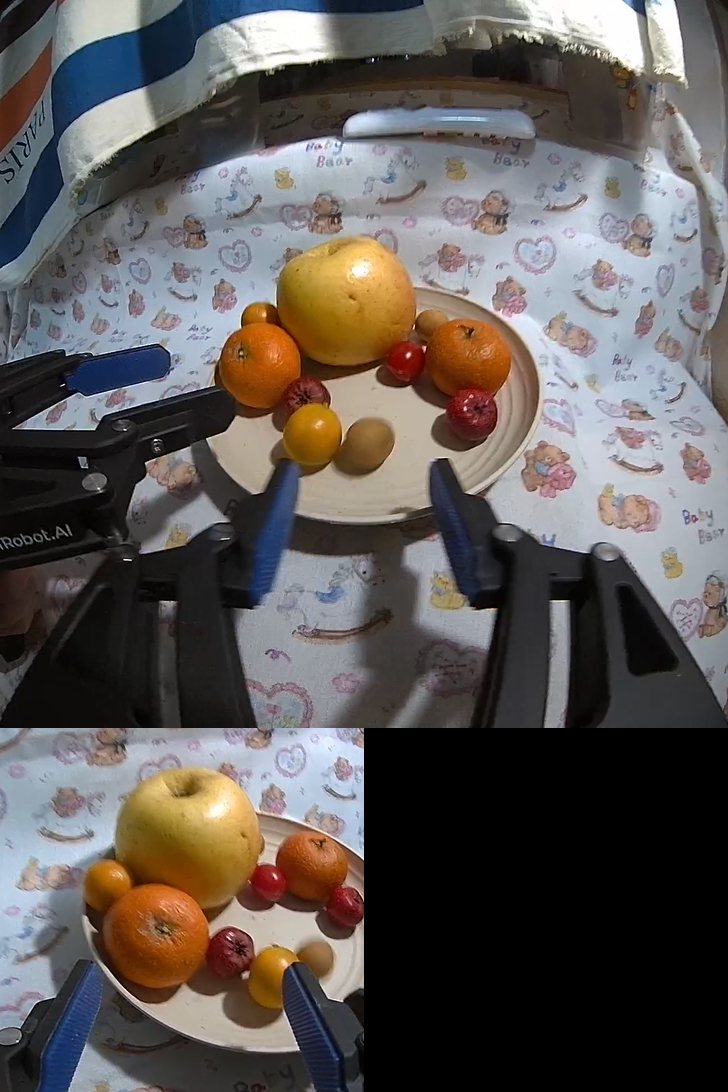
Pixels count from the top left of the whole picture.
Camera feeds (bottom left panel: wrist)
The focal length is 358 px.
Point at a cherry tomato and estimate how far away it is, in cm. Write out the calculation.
Location: (268, 882)
Endpoints: (257, 898), (278, 869)
Size in pixels = √((278 - 257)² + (898 - 869)²) = 36 px
True size ≈ 2.2 cm
Distance from the camera = focal length · true size / size in pixels = 358 · 2.2 / 36 = 21.9 cm
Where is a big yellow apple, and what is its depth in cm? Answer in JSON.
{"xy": [188, 835], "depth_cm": 17.4}
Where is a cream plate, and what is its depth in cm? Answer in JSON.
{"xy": [360, 952], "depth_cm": 20.1}
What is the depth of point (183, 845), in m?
0.17
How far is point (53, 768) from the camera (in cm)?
22.2
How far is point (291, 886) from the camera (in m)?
0.23
